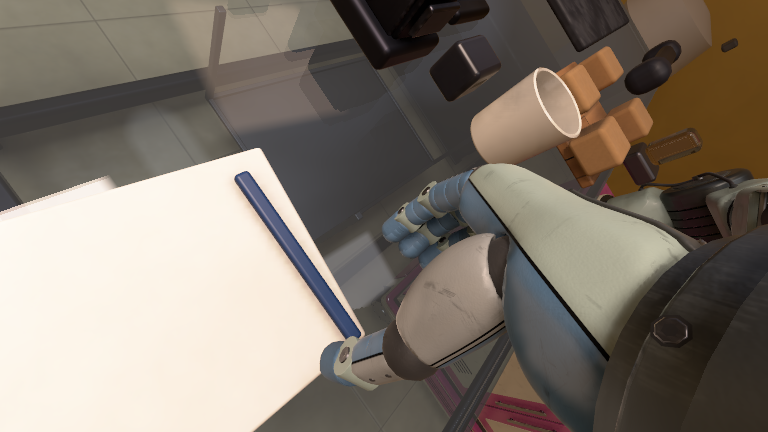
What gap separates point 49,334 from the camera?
0.147 metres

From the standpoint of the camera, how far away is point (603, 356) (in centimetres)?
4.6

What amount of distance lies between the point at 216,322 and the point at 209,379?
0.098 feet

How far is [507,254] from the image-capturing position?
71 mm

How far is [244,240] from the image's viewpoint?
20.4cm

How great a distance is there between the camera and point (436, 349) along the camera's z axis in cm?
8.1

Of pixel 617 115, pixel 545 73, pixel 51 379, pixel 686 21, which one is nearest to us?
pixel 51 379

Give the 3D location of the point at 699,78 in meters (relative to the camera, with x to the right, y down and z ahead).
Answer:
(1.734, -0.756, 1.720)

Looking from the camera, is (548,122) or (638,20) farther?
(638,20)

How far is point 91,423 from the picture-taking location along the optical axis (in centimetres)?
14.6

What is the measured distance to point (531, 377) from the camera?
61 millimetres

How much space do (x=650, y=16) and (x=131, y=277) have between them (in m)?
2.025

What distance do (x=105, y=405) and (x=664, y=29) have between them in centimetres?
204.8

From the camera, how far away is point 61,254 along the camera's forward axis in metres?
0.157

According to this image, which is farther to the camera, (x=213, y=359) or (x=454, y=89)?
(x=454, y=89)

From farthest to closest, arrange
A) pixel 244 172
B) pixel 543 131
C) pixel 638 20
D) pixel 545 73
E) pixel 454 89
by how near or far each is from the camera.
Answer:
1. pixel 638 20
2. pixel 545 73
3. pixel 543 131
4. pixel 454 89
5. pixel 244 172

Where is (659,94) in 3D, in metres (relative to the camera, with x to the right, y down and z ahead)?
(1.634, -0.721, 1.857)

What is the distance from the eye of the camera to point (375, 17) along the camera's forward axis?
0.307m

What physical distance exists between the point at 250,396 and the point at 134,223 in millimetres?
119

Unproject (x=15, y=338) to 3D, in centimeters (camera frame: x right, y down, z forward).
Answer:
(-16.6, 5.5, 14.1)

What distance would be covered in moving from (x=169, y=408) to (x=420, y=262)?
152 mm

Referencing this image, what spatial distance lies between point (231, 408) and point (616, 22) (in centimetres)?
119.7
